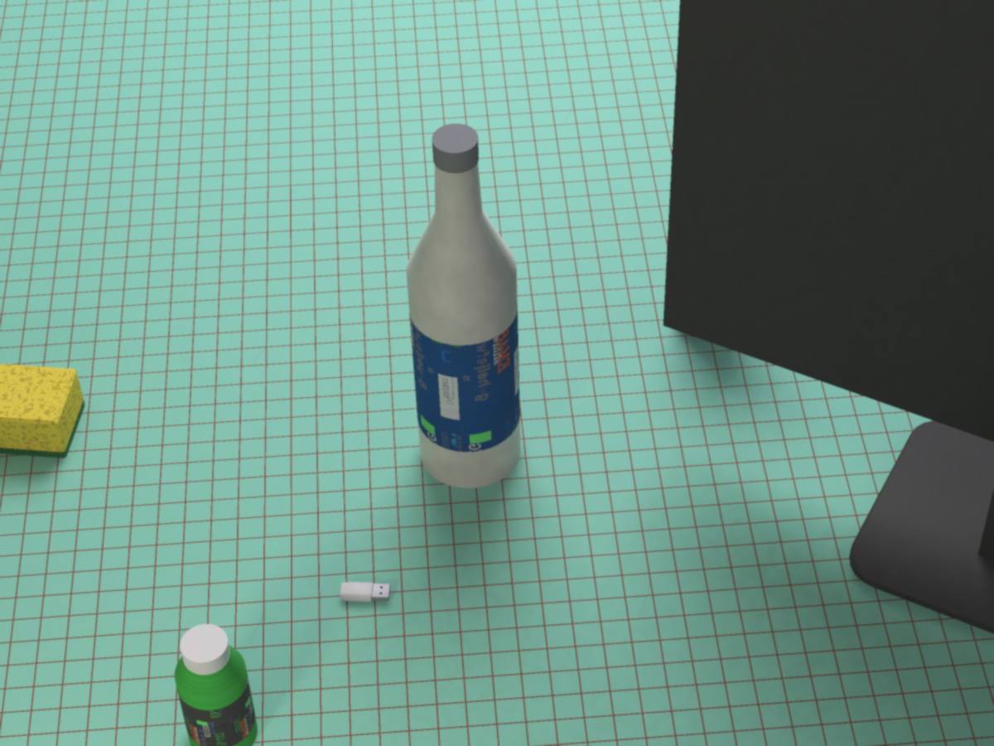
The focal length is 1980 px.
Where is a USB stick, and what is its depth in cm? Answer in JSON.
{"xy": [364, 592], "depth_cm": 139.4}
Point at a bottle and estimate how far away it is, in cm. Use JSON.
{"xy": [214, 690], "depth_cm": 125.7}
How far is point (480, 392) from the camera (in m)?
1.40
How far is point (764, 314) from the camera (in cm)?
138.5
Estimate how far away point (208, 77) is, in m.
1.82
